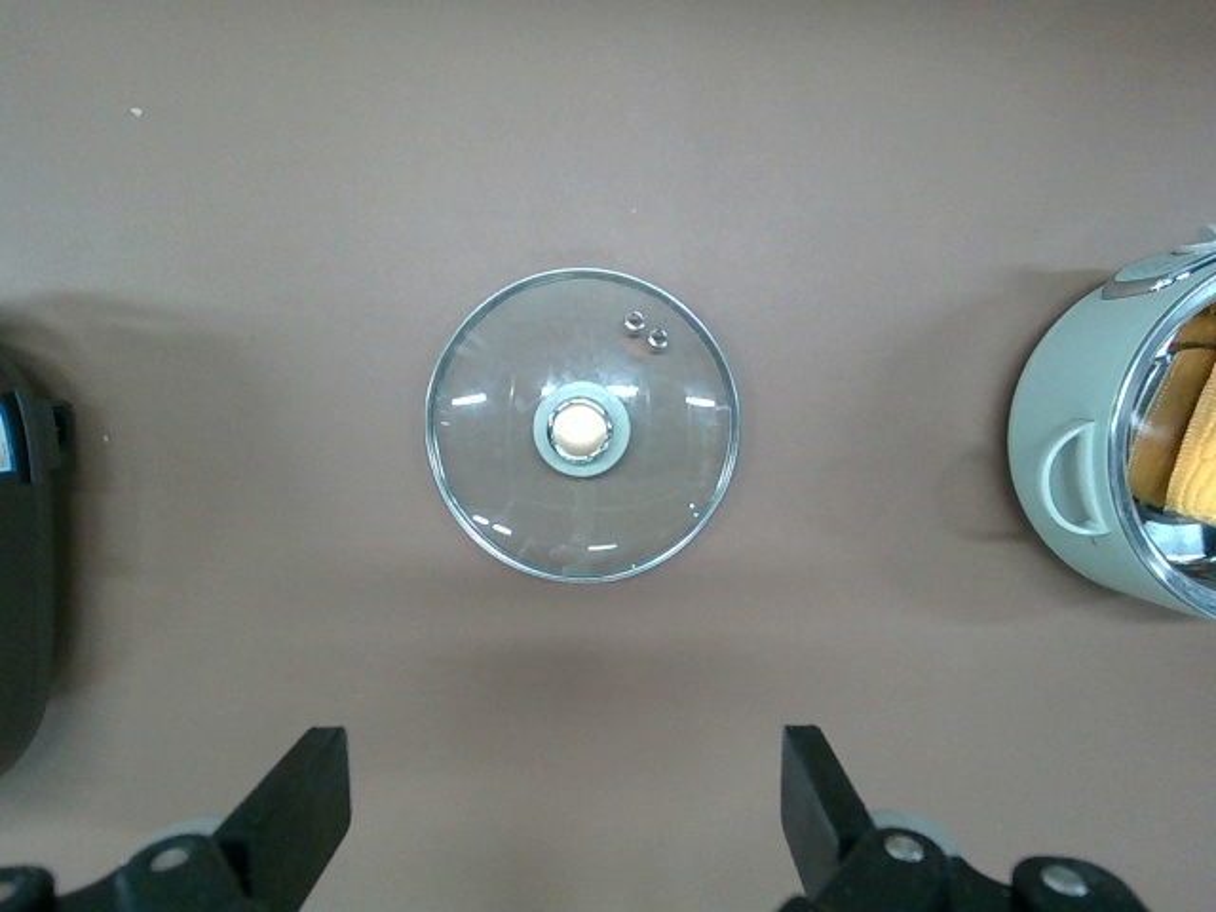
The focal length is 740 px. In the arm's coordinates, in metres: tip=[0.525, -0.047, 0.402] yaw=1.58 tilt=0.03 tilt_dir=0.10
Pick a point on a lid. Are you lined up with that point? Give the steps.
Lid: at (584, 399)
Where the gripper would land: (599, 481)
Gap right in the image ≈ -0.008 m
Gap up in the image ≈ 0.064 m
Image right, in the arm's axes = (cos(yaw), sin(yaw)) = (cos(1.58), sin(1.58)) = (-0.009, 1.000)
Image up, in the arm's axes = (-sin(yaw), cos(yaw)) = (-1.000, -0.009)
Move = gap right × image right + gap up × image up = -0.008 × (-0.009, 1.000) + 0.064 × (-1.000, -0.009) = (-0.064, -0.009) m
New position = tip + move = (0.525, -0.047) + (-0.064, -0.009) = (0.461, -0.056) m
Distance to move = √((-0.064)² + (-0.009)²) = 0.065 m
Lined up (within 0.02 m)? 0.065 ≥ 0.02, so no
